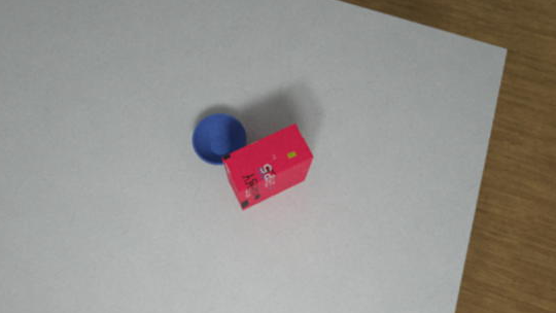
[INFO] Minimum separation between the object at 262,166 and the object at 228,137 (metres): 0.019
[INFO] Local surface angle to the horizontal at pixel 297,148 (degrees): 0
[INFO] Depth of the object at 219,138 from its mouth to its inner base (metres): 0.036
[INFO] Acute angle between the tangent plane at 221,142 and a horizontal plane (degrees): 0
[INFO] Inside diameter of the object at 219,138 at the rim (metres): 0.089
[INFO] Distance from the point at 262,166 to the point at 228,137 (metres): 0.191
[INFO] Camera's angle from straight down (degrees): 16
